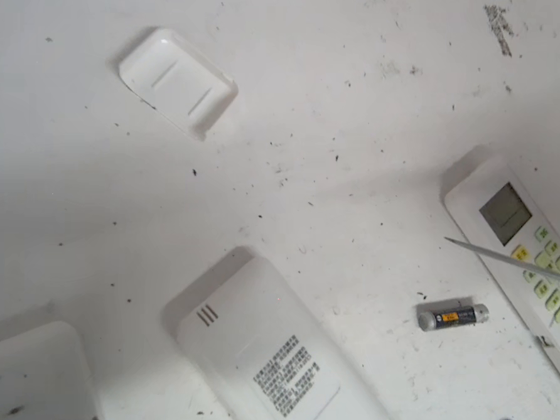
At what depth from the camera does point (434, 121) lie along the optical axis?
0.285m

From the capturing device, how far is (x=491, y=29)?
1.099 ft

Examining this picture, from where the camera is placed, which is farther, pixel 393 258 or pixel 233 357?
pixel 393 258

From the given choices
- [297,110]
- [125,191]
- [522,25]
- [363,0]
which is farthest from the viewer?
[522,25]

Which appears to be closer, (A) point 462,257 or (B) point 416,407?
(B) point 416,407

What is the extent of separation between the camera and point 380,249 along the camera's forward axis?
0.792 ft

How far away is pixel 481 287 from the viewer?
258mm

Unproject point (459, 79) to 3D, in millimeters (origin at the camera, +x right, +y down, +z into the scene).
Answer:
(131, -89, 305)

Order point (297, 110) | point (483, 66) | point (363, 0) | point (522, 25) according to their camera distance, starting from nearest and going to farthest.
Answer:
point (297, 110)
point (363, 0)
point (483, 66)
point (522, 25)

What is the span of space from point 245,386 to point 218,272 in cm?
5.2

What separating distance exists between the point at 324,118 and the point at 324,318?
110mm

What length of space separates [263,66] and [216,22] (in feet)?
0.121

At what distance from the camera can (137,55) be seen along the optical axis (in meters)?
0.220

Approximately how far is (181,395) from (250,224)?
0.267 ft

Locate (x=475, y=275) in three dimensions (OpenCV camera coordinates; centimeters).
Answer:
(11.9, 3.7, 25.9)

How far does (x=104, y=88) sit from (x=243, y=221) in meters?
0.095

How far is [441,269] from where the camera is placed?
25.1cm

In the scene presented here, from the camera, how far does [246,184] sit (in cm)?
22.6

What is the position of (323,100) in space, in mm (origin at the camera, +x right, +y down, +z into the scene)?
(27, -64, 260)

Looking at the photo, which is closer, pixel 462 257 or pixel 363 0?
pixel 462 257

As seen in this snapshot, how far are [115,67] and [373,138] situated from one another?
0.503ft

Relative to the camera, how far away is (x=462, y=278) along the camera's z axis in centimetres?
25.5

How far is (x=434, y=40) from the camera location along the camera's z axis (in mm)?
309
